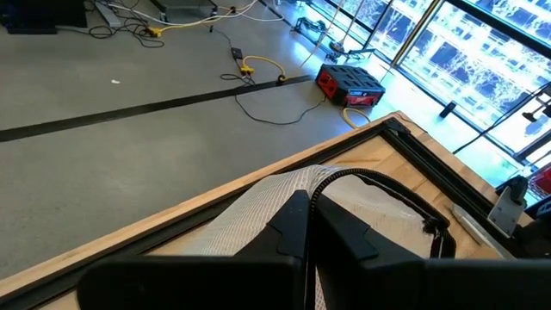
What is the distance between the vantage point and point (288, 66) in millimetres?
2373

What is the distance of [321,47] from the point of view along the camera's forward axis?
285.6 cm

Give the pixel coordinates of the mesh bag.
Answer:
(268,200)

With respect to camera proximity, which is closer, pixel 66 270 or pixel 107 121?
pixel 66 270

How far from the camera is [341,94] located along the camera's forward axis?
7.113 feet

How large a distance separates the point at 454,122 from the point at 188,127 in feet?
8.361

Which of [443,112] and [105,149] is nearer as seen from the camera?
[105,149]

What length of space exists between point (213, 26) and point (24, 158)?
1.769 metres

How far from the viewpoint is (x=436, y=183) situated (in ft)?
1.999

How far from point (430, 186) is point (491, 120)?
2756 mm

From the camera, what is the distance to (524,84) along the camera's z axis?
2.429 m

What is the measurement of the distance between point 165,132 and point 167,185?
33.6 cm

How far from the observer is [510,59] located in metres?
2.444

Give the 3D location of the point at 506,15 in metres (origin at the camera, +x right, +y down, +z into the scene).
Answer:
(1.942, -1.205, 2.345)

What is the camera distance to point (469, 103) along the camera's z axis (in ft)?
9.084

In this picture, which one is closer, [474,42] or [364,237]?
[364,237]

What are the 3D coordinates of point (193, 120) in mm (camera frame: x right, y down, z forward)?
(-479, -213, 1574)

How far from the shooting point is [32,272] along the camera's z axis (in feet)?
0.896
